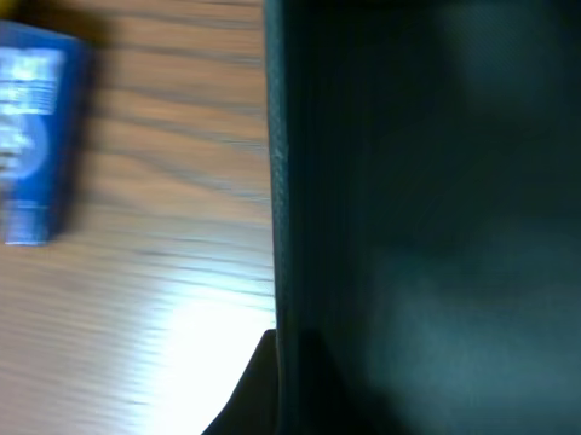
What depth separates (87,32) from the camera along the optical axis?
0.506 feet

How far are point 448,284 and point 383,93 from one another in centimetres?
6.9

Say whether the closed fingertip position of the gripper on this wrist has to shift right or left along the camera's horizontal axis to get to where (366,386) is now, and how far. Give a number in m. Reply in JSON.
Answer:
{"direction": "right", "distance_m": 0.029}

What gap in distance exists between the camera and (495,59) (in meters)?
0.124

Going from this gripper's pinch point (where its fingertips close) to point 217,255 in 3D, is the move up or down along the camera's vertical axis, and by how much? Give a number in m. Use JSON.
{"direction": "up", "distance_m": 0.020}

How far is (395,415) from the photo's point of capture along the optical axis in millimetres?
140

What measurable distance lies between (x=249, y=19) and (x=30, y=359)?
17.2 centimetres

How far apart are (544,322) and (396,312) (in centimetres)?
4.7

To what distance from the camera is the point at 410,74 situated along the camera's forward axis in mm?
129

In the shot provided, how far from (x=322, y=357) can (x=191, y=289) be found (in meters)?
0.091

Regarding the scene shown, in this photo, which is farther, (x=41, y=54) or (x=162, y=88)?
(x=162, y=88)

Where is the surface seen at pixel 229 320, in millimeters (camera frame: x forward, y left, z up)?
(153, 24, -40)

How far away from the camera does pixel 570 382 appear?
0.129 meters

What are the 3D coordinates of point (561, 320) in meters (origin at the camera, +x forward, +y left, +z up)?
(0.129, -0.089, -0.034)

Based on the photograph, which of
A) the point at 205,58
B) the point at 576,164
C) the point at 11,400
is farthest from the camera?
the point at 11,400

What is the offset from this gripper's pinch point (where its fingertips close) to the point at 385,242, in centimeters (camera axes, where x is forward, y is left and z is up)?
(4.2, -3.4, 2.6)

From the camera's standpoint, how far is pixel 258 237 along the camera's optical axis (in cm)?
14.8

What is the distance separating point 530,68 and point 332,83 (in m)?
0.062

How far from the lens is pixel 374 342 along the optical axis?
0.458 ft

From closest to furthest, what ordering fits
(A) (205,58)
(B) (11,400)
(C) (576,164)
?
1. (C) (576,164)
2. (A) (205,58)
3. (B) (11,400)

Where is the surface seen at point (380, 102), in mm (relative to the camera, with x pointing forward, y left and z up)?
(133, -30, 39)

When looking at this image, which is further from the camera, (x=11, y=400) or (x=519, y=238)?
(x=11, y=400)

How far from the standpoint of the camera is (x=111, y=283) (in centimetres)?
16.1

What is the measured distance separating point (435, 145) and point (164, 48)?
10.7cm

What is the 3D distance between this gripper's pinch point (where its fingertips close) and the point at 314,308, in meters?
0.048

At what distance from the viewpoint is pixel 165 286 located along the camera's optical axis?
15.7 cm
